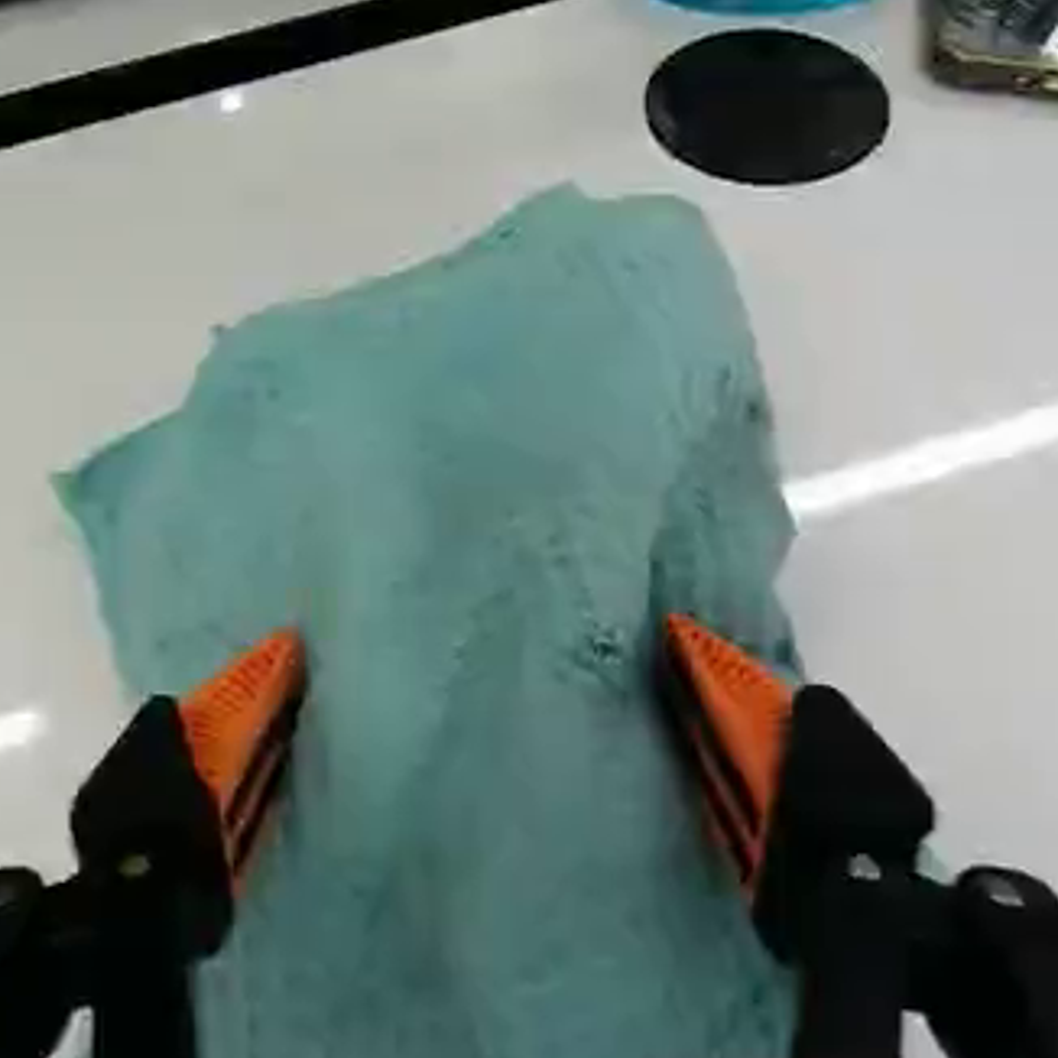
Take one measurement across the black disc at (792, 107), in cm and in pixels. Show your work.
Real span ≈ 8.8 cm
Edge pixels: (647, 107), (887, 107)
Apparent span = 887 − 647 = 240 px
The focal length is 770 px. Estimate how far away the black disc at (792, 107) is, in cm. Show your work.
Distance from the camera = focal length × real span / apparent span = 770 × 8.8 / 240 = 28.2 cm
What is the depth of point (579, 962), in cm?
14.0
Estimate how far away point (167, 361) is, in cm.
25.9
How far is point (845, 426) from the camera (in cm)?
22.8
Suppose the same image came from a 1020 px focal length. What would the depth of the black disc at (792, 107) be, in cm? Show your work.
Distance from the camera = focal length × real span / apparent span = 1020 × 8.8 / 240 = 37.4 cm
